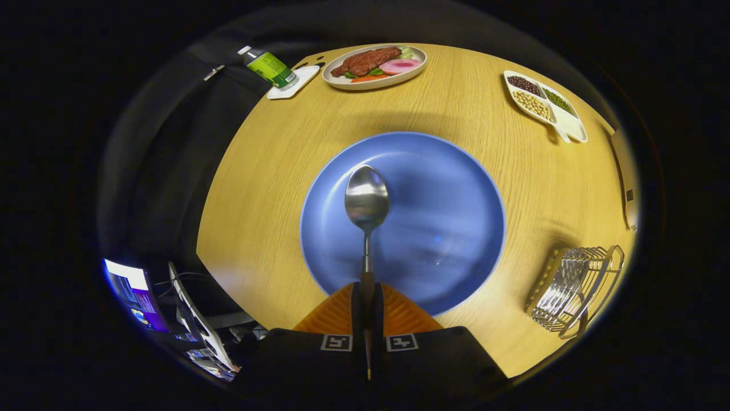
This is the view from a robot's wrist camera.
the point at (491, 166) camera range: 6.6 inches
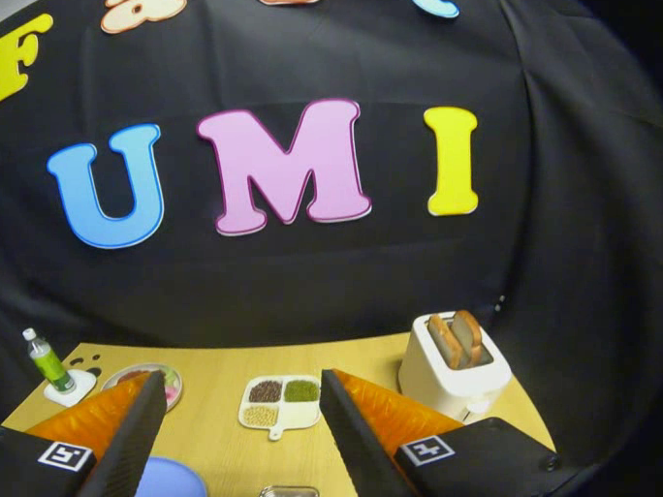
the point at (29, 414) camera range: 14.9 inches
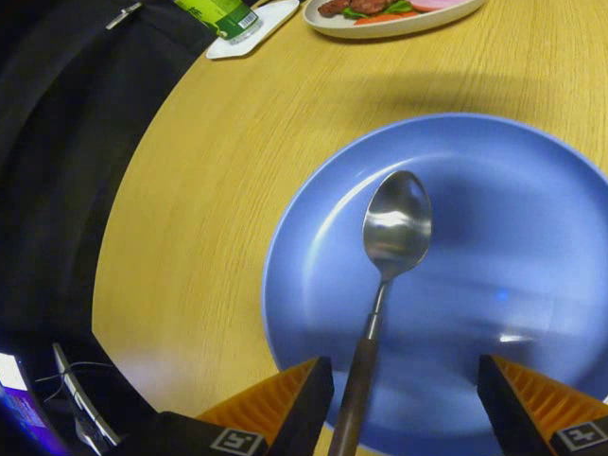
the steel spoon at (381, 289) camera range: 6.1 inches
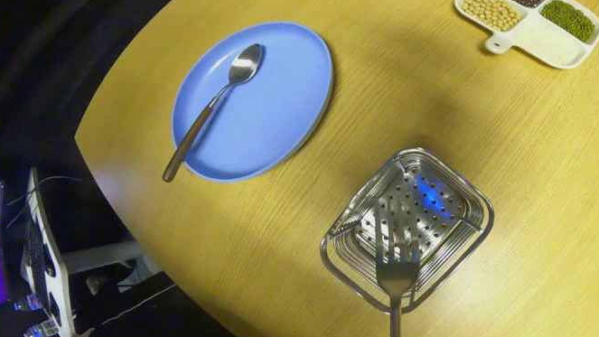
the metal spoon at (212, 105) camera range: 13.0 inches
